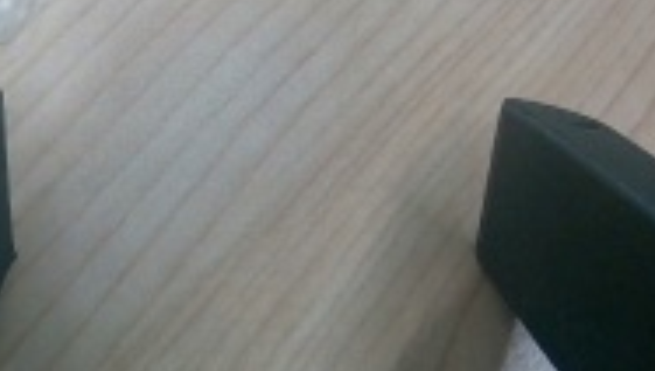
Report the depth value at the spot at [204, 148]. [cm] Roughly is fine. Approx. 11 cm
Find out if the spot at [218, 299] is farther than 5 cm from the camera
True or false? True
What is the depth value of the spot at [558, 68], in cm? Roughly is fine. Approx. 13 cm
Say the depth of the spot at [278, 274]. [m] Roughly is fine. Approx. 0.11 m
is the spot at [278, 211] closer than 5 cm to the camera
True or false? False
